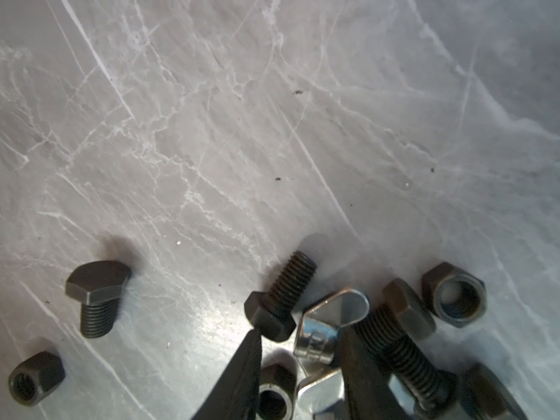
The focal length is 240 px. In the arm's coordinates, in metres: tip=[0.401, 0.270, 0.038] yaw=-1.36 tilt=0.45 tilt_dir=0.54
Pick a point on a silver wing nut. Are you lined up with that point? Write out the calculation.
Silver wing nut: at (322, 331)
Going straight down, the gripper lands at: (302, 329)
Error right in the picture ≈ 0.008 m
Error up in the picture ≈ 0.000 m
Picture right, in the arm's axes = (cos(yaw), sin(yaw)) = (cos(-1.36), sin(-1.36)) = (0.209, -0.978)
Picture up, in the arm's axes = (-sin(yaw), cos(yaw)) = (0.978, 0.209)
Move = error right × picture right + error up × picture up = 0.008 × (0.209, -0.978) + 0.000 × (0.978, 0.209) = (0.002, -0.008) m
Target = tip + move = (0.401, 0.270) + (0.002, -0.008) = (0.403, 0.262) m
Length of the move = √(0.002² + (-0.008)²) = 0.008 m
Lined up (within 0.02 m)? 0.008 < 0.02, so yes
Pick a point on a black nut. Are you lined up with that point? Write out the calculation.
Black nut: at (276, 397)
Going straight down, the gripper lands at: (302, 329)
Error right in the picture ≈ -0.014 m
Error up in the picture ≈ -0.036 m
Picture right, in the arm's axes = (cos(yaw), sin(yaw)) = (cos(-1.36), sin(-1.36)) = (0.209, -0.978)
Picture up, in the arm's axes = (-sin(yaw), cos(yaw)) = (0.978, 0.209)
Move = error right × picture right + error up × picture up = -0.014 × (0.209, -0.978) + (-0.036) × (0.978, 0.209) = (-0.038, 0.006) m
Target = tip + move = (0.401, 0.270) + (-0.038, 0.006) = (0.363, 0.276) m
Length of the move = √((-0.038)² + 0.006²) = 0.038 m
Lined up (within 0.02 m)? 0.038 ≥ 0.02, so no
